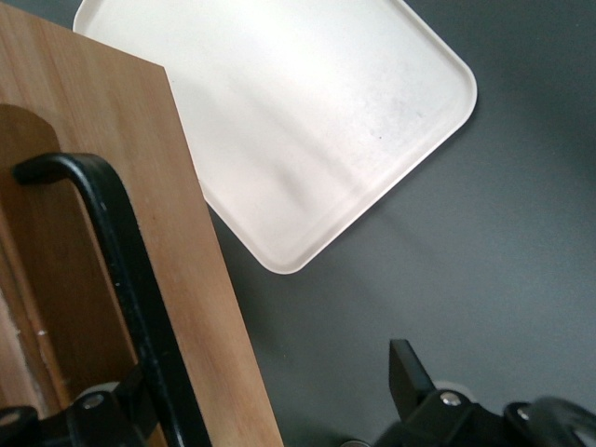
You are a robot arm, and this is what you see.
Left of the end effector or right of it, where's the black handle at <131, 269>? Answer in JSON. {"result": "left"}
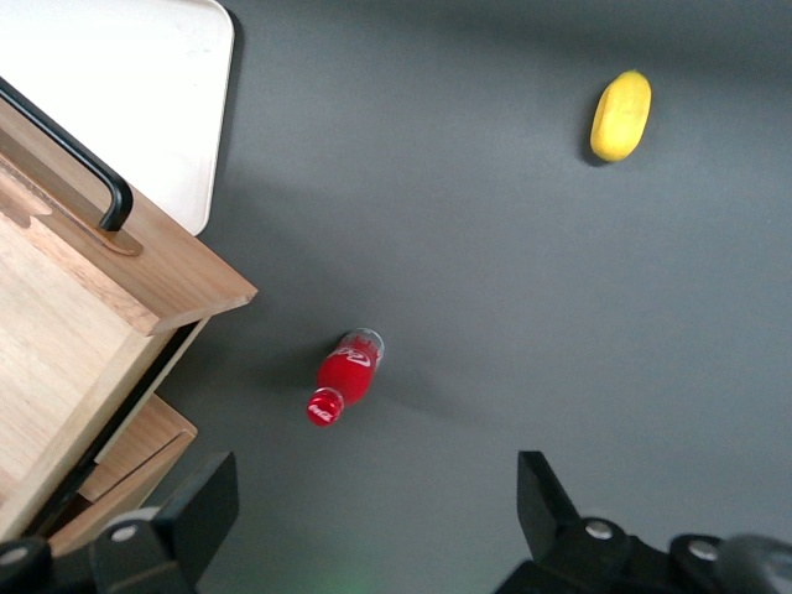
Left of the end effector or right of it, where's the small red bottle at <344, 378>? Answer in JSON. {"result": "left"}
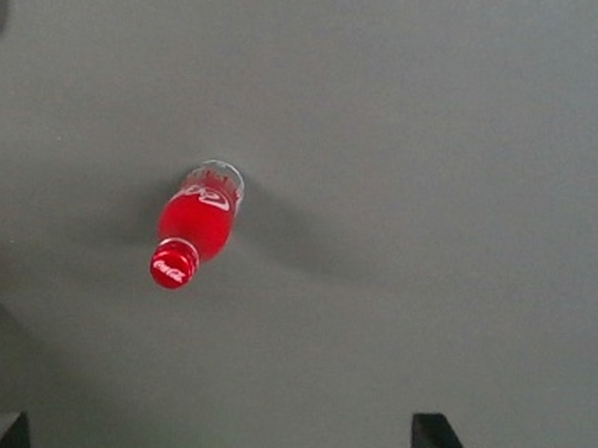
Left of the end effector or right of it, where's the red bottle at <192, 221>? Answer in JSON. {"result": "left"}
